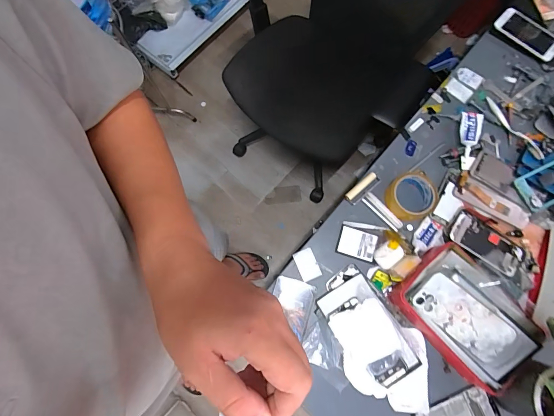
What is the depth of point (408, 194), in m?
0.685
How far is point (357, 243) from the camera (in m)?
0.704
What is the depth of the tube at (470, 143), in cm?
74.8
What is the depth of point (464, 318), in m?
0.586
